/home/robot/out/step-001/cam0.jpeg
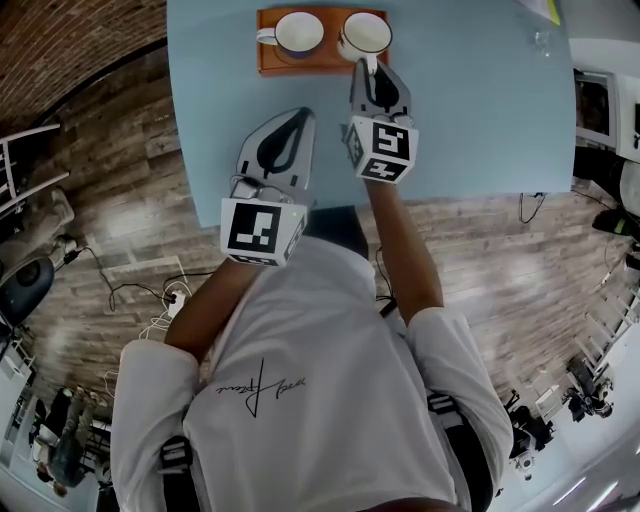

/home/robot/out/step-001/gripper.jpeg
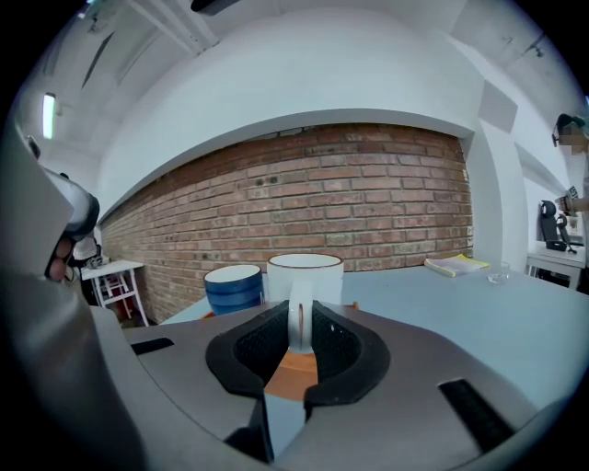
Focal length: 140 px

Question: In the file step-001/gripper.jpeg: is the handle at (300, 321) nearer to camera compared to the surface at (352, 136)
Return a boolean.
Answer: True

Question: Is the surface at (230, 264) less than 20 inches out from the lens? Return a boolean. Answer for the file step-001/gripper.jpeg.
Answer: False

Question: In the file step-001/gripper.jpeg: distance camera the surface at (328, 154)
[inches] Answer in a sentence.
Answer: The distance from the camera to the surface at (328, 154) is 22.0 inches.

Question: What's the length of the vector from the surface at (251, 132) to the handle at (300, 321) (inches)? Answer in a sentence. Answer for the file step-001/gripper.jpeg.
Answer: The segment joining the surface at (251, 132) and the handle at (300, 321) has a length of 28.0 inches.

